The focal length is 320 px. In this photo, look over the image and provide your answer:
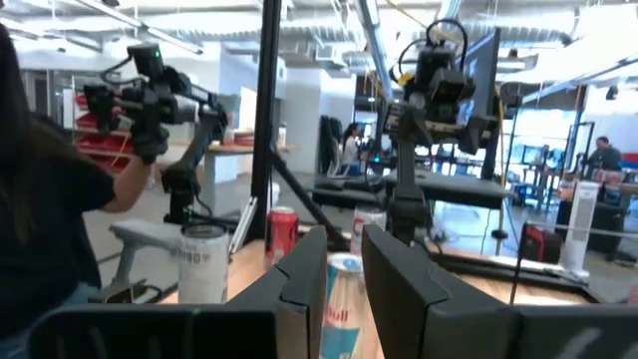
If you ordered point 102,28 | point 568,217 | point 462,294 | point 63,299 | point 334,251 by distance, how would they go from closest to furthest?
point 462,294 → point 63,299 → point 334,251 → point 568,217 → point 102,28

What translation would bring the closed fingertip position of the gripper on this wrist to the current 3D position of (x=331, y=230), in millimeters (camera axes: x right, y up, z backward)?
(25, -97, -657)

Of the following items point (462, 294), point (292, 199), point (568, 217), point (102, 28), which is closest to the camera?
point (462, 294)

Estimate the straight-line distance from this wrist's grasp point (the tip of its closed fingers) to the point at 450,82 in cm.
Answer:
47.2

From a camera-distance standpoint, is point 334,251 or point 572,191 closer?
point 334,251

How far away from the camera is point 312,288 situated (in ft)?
0.222

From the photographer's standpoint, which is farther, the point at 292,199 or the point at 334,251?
the point at 292,199

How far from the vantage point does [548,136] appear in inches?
174.42

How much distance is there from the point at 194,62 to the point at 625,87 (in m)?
5.534

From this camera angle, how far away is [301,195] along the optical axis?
77.3 centimetres

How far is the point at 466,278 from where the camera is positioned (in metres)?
0.695

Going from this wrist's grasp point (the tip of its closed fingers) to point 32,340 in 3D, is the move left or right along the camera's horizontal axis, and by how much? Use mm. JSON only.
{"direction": "left", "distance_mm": 43}

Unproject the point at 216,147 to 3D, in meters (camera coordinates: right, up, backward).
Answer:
(-0.663, 0.233, -2.147)

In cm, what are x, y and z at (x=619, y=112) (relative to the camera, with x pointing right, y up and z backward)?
(393.9, 90.9, -415.0)

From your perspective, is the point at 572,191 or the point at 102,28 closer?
the point at 572,191

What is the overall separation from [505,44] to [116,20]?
4.936 meters

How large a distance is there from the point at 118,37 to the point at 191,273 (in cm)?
483.6

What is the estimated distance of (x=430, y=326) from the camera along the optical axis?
62mm

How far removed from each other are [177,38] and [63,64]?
1403mm

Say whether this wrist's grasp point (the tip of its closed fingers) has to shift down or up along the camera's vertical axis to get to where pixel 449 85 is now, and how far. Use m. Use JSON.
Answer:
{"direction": "up", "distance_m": 0.171}

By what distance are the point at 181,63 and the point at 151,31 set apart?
21.51 inches

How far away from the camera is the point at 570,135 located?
14.260ft

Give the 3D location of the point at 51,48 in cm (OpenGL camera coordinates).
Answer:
(-324.0, 163.6, -390.5)

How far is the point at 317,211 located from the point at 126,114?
1.461 ft

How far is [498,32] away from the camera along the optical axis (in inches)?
38.63

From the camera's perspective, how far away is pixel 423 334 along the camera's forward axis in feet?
0.214

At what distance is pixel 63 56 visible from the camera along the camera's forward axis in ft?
12.902
